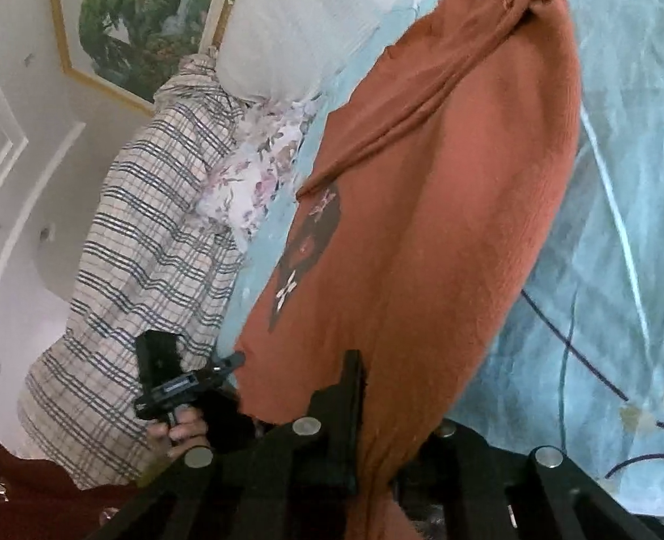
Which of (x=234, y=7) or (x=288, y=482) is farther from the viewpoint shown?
(x=234, y=7)

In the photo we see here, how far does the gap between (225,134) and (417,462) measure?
1.07 metres

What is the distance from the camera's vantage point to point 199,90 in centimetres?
95.9

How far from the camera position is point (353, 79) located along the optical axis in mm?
615

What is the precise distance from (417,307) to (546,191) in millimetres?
57

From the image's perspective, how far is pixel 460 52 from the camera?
258 mm

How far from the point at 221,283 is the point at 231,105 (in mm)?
563

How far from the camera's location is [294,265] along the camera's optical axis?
1.357 feet

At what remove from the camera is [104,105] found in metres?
1.54

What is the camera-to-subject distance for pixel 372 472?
0.267 ft

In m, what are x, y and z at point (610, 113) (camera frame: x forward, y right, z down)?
(0.086, 0.097, -0.057)

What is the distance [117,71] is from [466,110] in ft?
6.11

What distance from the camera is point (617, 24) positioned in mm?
86

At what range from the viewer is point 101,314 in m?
0.67

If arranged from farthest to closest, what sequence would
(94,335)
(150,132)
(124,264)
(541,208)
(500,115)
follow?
(150,132) → (124,264) → (94,335) → (500,115) → (541,208)

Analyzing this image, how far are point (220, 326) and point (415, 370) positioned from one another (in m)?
0.75

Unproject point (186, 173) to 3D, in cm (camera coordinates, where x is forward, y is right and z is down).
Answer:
(90.2, -41.3, -26.8)

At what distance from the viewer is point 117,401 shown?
23.73 inches

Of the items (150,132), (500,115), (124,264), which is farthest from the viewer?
(150,132)

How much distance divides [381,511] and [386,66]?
51.5cm

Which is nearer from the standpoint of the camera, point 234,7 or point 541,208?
point 541,208

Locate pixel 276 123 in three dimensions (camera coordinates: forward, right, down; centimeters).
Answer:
(89.7, -15.8, -39.8)
